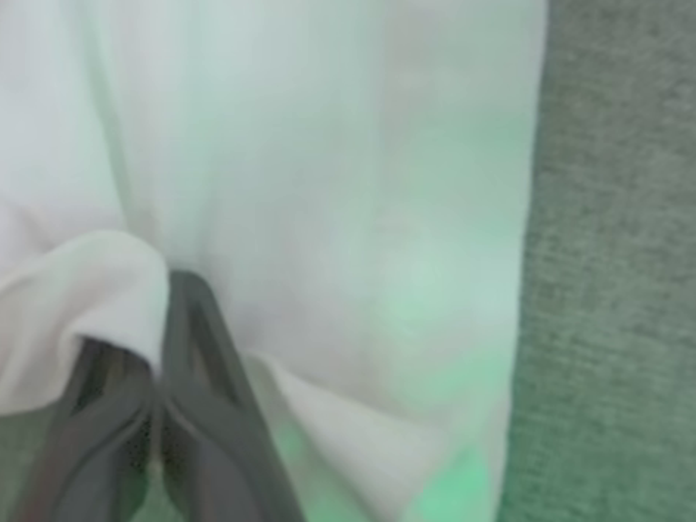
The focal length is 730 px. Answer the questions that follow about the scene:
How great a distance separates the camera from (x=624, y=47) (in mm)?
107

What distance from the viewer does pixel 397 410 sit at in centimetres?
10.4

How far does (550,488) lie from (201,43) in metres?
0.074

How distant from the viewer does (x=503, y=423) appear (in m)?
0.108

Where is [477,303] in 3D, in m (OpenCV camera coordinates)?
(0.016, 0.005, 0.106)

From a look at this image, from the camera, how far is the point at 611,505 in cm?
11.0

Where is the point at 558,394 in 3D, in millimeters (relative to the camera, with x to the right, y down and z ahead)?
(26, 17, 109)

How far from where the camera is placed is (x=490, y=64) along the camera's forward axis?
10.4 cm

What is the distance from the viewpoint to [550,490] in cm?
10.9

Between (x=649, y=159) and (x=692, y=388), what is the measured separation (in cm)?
2.9

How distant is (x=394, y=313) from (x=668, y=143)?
0.042 meters

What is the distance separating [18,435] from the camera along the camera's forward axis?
0.349ft

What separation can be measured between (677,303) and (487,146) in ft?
0.100

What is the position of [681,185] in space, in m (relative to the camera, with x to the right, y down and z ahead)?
(0.042, -0.010, 0.109)

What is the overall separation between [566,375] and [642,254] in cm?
1.8

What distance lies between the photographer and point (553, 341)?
108mm

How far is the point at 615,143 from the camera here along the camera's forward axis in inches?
4.24
